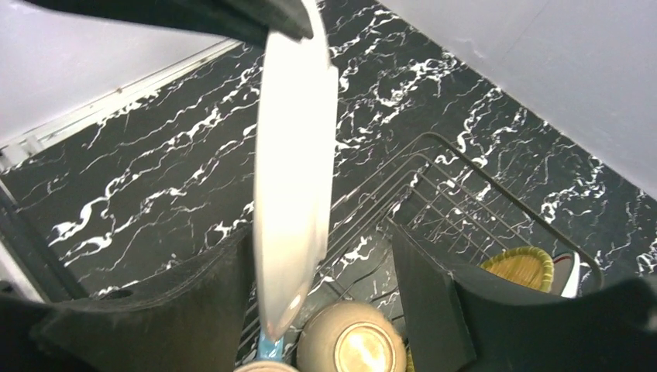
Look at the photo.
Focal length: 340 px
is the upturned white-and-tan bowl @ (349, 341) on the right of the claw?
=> Yep
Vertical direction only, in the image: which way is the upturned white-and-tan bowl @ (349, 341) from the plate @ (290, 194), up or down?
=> Down
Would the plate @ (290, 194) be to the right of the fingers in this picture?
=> Nope
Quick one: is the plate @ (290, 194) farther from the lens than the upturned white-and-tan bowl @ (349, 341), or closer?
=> Closer
